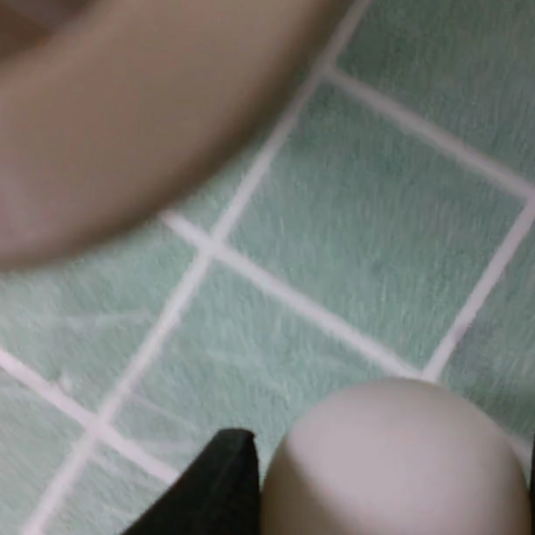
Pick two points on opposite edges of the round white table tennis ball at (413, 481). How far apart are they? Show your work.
Real span ~ 3.6 cm
Opposite edges: (265, 481), (524, 481)
Span in the image = 524 - 265 = 259 px
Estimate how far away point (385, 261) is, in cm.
14.1
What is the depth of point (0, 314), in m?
0.148
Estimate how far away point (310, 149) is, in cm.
14.5
